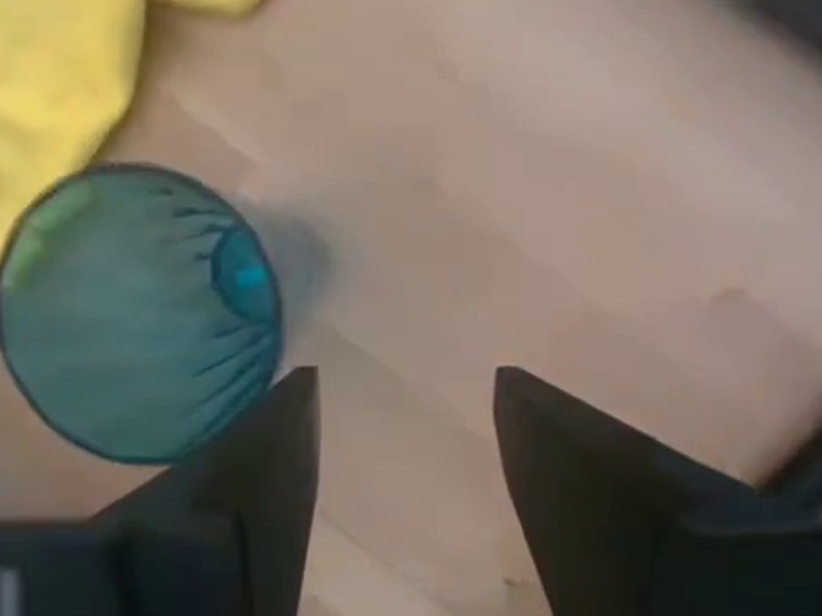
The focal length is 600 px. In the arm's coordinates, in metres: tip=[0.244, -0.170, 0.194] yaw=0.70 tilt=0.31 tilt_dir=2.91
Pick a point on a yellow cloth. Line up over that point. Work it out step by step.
Yellow cloth: pixel (17, 40)
Where the gripper would land: (442, 292)
Error right in the image: about -0.225 m
Error up in the image: about 0.133 m
Image right, in the arm's axes = (cos(yaw), sin(yaw)) = (cos(0.70), sin(0.70)) = (0.765, 0.644)
Image up, in the arm's axes = (-sin(yaw), cos(yaw)) = (-0.644, 0.765)
Move = error right * image right + error up * image up = -0.225 * (0.765, 0.644) + 0.133 * (-0.644, 0.765) = (-0.258, -0.043) m
New position = tip + move = (0.244, -0.170) + (-0.258, -0.043) = (-0.014, -0.213) m
Length of the move = sqrt((-0.258)^2 + (-0.043)^2) = 0.262 m
Lined up to begin with (within 0.02 m)? 0.262 >= 0.02, so no
